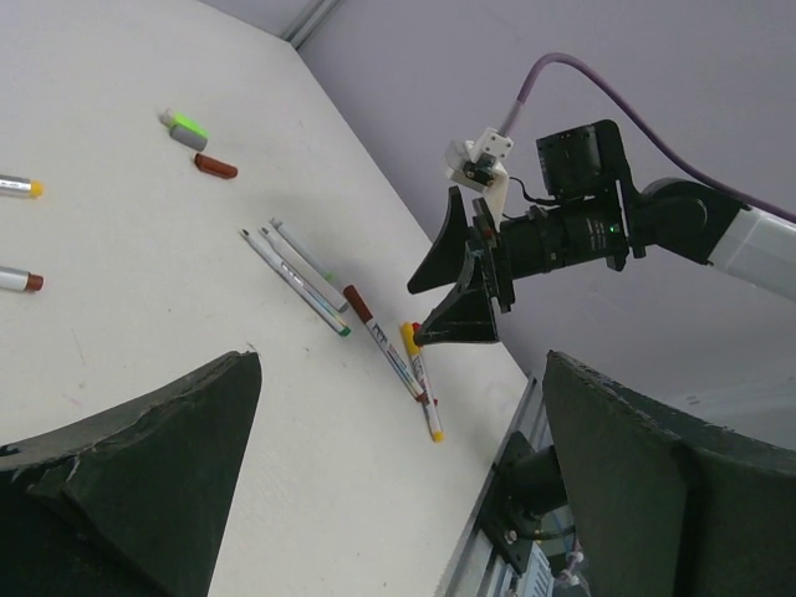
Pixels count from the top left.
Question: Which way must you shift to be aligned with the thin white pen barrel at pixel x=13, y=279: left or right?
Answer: Left.

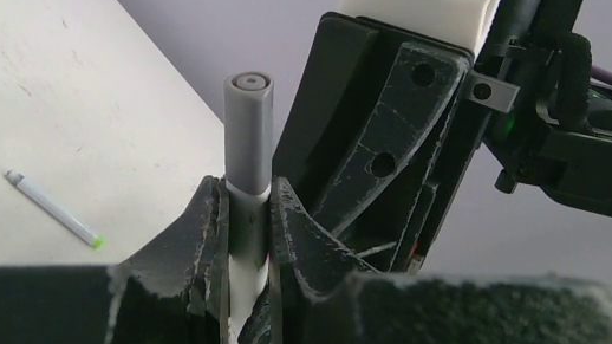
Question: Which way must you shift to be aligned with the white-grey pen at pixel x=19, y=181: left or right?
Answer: Left.

